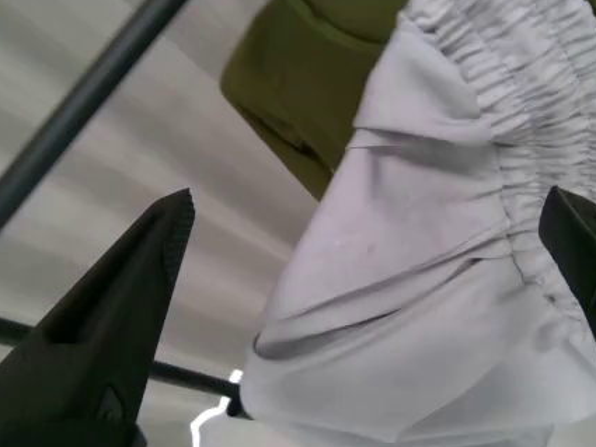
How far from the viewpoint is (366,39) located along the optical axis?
1.597 ft

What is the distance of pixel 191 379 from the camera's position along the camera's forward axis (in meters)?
0.585

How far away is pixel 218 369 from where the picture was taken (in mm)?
1369

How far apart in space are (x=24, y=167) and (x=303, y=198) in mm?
998

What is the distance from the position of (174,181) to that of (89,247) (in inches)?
9.20

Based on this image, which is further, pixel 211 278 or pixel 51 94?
pixel 211 278

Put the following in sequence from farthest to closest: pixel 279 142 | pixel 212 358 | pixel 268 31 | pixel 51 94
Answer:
1. pixel 212 358
2. pixel 51 94
3. pixel 279 142
4. pixel 268 31

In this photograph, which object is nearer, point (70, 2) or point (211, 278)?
point (70, 2)

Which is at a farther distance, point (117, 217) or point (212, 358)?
point (212, 358)

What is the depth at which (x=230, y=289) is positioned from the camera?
133.3 centimetres

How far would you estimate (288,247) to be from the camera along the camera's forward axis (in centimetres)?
138.3

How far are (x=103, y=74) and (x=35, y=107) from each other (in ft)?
1.955

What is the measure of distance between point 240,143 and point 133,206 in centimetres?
28.9

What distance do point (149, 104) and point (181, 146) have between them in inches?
4.69

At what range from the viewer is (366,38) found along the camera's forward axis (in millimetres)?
485

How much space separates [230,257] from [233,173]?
254mm

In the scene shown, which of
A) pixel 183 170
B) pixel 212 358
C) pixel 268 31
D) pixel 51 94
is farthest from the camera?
pixel 212 358

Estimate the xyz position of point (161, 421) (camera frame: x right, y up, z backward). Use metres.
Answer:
(-0.414, -0.609, -1.436)

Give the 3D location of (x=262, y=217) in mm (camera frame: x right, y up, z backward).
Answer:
(-93, 15, -1277)

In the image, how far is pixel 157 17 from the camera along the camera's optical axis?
36.5 cm

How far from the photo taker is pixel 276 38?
0.498 metres

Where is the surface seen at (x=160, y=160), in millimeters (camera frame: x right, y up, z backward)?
(-303, 141, -1035)

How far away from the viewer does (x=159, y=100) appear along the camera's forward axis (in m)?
0.972
